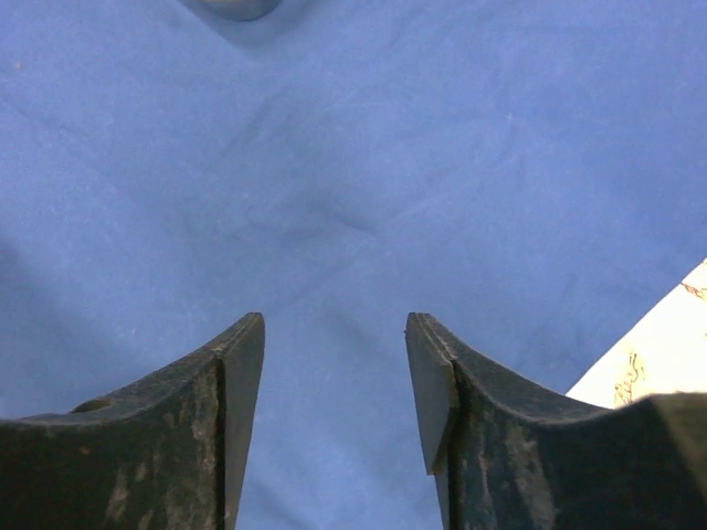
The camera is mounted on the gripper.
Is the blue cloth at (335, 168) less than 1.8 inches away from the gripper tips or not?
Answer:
nope
